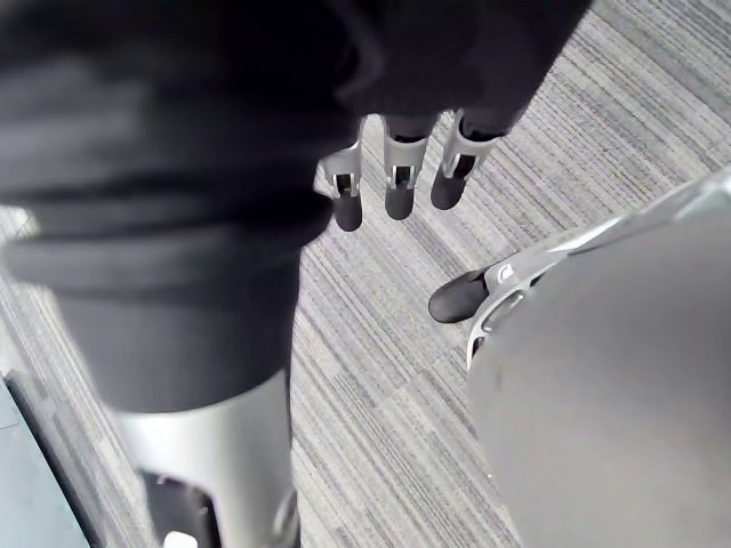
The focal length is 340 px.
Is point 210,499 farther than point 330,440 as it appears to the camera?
No

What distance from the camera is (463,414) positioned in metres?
0.594

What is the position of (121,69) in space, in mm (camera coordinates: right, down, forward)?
(-29, -27, 42)

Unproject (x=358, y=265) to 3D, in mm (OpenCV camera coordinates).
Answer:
(4, -43, 655)

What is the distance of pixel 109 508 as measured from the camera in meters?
0.800

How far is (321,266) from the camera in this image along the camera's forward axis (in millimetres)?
677

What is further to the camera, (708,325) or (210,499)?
(708,325)

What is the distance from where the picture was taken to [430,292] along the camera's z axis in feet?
2.021

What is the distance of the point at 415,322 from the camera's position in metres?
0.622

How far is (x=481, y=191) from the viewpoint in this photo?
1.950ft

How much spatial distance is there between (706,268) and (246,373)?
132 millimetres

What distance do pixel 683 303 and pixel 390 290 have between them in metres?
0.534

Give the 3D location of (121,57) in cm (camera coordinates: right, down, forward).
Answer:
(-2.9, -2.9, 4.2)

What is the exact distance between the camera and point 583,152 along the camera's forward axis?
54.7cm

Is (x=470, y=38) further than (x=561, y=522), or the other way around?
(x=561, y=522)

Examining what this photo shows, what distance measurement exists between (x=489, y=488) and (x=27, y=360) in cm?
112.7

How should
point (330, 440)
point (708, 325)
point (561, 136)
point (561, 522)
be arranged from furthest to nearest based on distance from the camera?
point (330, 440) > point (561, 136) > point (561, 522) > point (708, 325)

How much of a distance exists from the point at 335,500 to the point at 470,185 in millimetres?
631

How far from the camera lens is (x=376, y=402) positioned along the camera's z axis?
0.637 m

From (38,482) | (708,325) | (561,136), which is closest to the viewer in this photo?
(708,325)

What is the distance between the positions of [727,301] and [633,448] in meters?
0.050

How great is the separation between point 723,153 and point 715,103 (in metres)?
0.075

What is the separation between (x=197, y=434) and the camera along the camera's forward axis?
67mm
